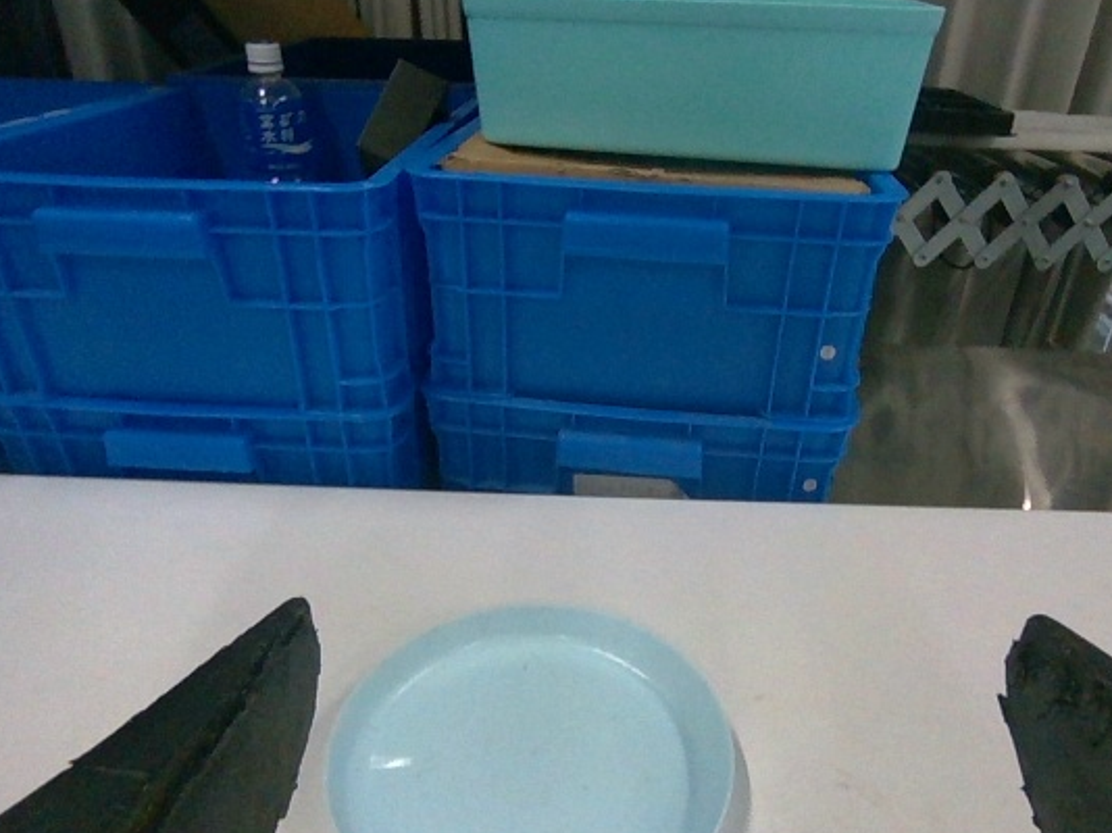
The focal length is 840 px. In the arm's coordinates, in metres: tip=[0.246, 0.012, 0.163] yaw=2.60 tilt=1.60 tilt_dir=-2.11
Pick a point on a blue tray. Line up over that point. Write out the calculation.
Blue tray: pixel (534, 788)
Spot straight below the gripper: below the image
Error right in the image ≈ -0.032 m
Error up in the image ≈ 0.178 m
Image right, in the arm's axes = (cos(yaw), sin(yaw)) = (cos(2.60), sin(2.60)) = (-0.857, 0.516)
Image up, in the arm's axes = (-sin(yaw), cos(yaw)) = (-0.516, -0.857)
Move = error right * image right + error up * image up = -0.032 * (-0.857, 0.516) + 0.178 * (-0.516, -0.857) = (-0.064, -0.169) m
Target = tip + move = (0.246, 0.012) + (-0.064, -0.169) = (0.182, -0.157) m
Length of the move = sqrt((-0.064)^2 + (-0.169)^2) = 0.181 m
Already lined up (within 0.02 m)? 0.181 >= 0.02, so no
